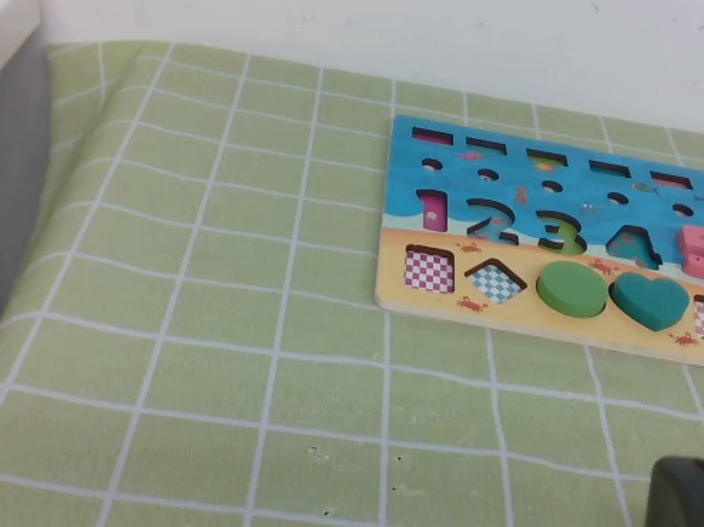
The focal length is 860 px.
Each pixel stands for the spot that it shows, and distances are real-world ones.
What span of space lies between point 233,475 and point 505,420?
115 mm

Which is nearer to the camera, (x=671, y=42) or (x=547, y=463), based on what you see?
(x=547, y=463)

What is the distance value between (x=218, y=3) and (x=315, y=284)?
0.242 meters

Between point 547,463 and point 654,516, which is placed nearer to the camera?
point 654,516

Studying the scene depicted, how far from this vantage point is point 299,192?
1.503ft

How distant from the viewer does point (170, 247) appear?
405mm

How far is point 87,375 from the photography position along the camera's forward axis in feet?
1.098

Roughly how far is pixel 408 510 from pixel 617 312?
0.543 feet

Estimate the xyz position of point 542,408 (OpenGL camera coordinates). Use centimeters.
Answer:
(8.1, -6.1, -36.3)

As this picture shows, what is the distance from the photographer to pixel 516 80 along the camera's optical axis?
22.99 inches

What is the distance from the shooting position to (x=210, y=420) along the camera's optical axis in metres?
0.327

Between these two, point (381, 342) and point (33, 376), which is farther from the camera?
point (381, 342)

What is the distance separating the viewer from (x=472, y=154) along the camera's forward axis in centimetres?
51.3

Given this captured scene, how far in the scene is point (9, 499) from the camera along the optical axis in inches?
11.29

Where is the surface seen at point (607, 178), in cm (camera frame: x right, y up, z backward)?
(15.3, 5.1, -51.8)

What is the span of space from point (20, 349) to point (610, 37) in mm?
412

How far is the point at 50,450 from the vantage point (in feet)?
1.000

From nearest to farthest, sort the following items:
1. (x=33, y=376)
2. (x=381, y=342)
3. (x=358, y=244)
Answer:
(x=33, y=376), (x=381, y=342), (x=358, y=244)

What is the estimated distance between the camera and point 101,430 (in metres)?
0.315

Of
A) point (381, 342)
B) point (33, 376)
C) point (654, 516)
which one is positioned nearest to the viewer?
point (654, 516)

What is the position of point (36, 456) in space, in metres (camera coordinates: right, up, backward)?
(-0.108, -0.066, -0.302)

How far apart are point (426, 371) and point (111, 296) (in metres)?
0.137

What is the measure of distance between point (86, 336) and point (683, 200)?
35.0 cm
